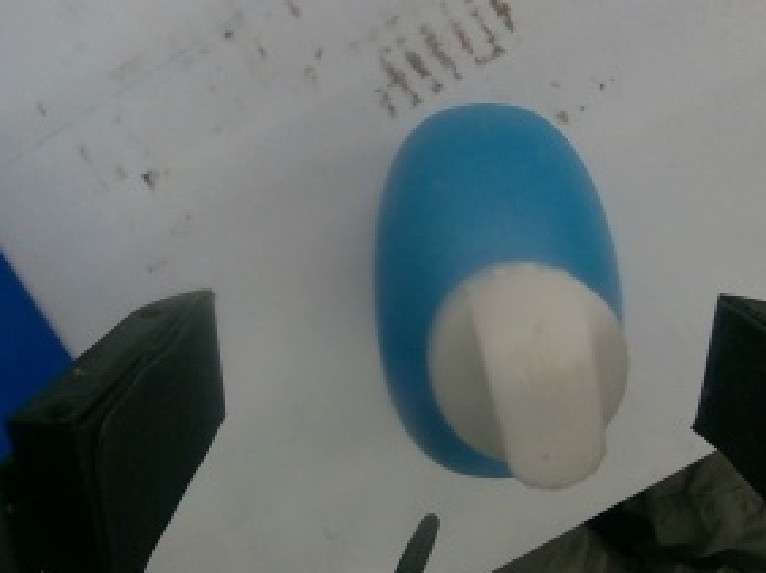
Prompt: Camera-to-blue bottle range?
Response: 0.098 m

Prompt: Quick check: width of the white cap?
Response: 0.031 m

Prompt: What is the distance between the camera and the white cap?
Response: 0.088 m

